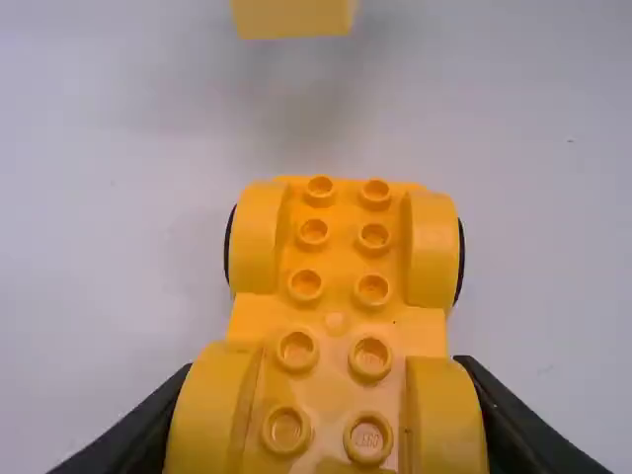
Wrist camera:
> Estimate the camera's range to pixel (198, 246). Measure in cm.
~13.0 centimeters
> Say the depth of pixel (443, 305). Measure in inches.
~3.6 inches
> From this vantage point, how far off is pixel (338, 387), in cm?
~8.0 centimeters
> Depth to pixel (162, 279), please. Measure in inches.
~4.8 inches
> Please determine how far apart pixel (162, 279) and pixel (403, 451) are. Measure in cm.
~8.8 centimeters
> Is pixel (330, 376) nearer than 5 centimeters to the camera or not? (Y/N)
N
